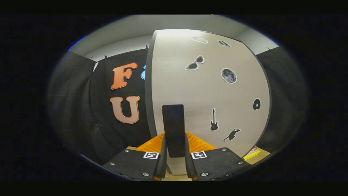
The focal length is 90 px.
deeper object, the black upright handle located at (173, 122) vs the cabinet door located at (207, 92): The cabinet door.
pixel (207, 122) compared to pixel (121, 92), nearer: Pixel (207, 122).
pixel (123, 105) distance to camera: 71.4 cm.
camera depth of pixel (138, 144): 74.2 cm.
